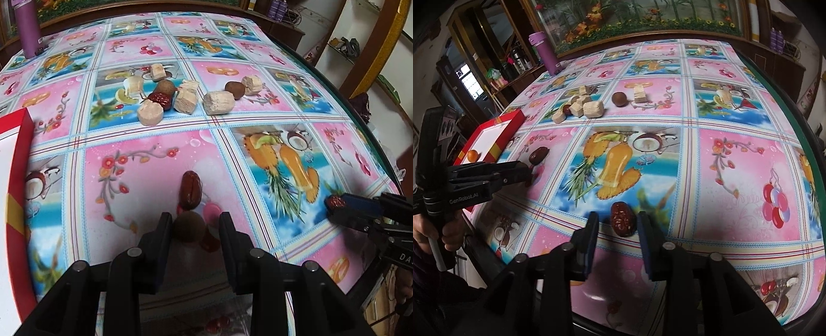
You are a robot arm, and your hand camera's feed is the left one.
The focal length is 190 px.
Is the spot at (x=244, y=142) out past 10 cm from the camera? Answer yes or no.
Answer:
Yes.
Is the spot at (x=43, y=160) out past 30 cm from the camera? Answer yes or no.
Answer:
No.
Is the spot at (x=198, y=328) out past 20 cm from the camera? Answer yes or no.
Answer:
No.
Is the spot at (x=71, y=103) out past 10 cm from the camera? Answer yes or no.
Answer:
Yes.
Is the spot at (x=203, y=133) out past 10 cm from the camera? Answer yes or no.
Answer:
Yes.
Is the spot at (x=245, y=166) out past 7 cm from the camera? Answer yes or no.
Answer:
Yes.
